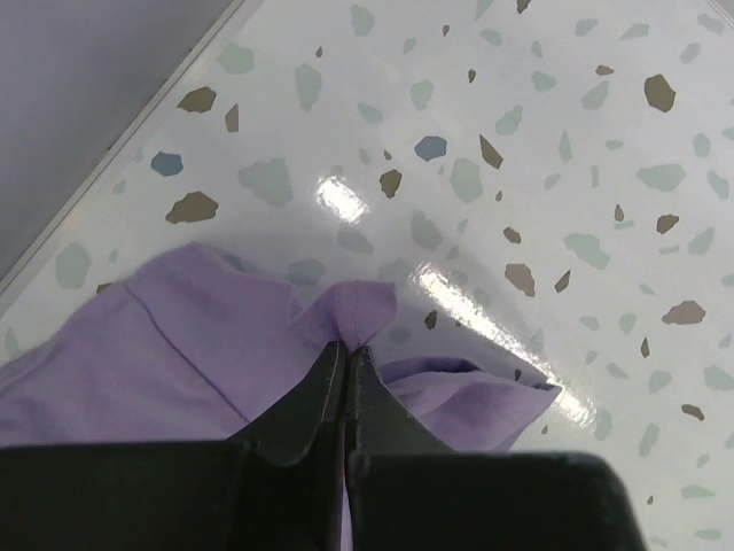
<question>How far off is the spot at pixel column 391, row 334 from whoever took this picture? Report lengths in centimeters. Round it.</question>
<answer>Approximately 23 cm</answer>
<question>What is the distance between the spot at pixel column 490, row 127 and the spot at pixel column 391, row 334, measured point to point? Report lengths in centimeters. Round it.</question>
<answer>Approximately 11 cm</answer>
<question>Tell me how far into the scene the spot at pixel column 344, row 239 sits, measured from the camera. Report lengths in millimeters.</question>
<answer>Approximately 225 mm</answer>
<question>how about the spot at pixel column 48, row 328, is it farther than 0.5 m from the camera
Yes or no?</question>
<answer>No</answer>
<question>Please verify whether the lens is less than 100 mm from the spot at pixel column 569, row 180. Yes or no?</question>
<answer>No</answer>
